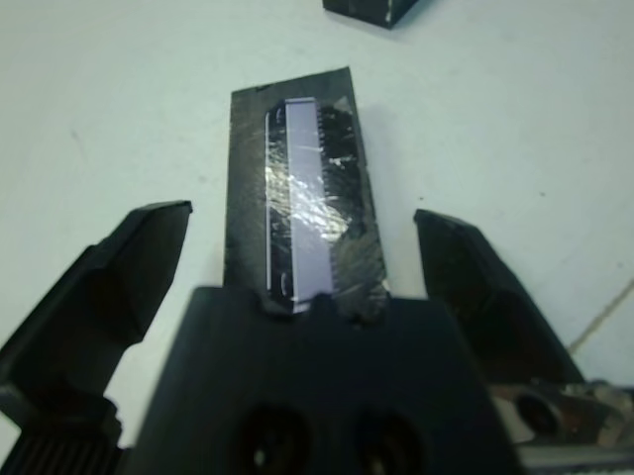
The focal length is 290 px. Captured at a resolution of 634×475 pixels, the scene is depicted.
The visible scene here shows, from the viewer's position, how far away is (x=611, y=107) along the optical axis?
0.115 metres

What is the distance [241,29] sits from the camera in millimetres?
196

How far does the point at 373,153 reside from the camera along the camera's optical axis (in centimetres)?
13.4

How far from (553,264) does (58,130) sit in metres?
0.276

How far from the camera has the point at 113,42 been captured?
223 mm

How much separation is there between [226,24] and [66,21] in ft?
0.576

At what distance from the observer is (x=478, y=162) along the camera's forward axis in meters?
0.119

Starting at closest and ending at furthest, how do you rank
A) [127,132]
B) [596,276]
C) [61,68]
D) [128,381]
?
[596,276] → [128,381] → [127,132] → [61,68]

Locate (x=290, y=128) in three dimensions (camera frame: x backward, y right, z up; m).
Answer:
(-0.118, -0.005, 0.045)

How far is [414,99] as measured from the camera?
0.463 feet

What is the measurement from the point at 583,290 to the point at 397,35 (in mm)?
152

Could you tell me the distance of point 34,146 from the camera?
0.625ft

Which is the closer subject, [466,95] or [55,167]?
[466,95]

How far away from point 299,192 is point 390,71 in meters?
0.096

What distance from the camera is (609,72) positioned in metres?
0.122

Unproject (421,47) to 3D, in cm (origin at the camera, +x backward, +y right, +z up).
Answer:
(-15.3, 6.3, 10.1)

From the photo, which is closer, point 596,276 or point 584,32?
point 596,276

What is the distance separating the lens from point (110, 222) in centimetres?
15.0

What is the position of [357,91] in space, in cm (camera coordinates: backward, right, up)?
(-15.1, 2.8, 7.7)

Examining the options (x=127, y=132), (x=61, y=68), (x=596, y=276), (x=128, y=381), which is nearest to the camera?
(x=596, y=276)

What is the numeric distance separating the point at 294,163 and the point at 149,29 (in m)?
0.206

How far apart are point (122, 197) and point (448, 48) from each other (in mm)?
187
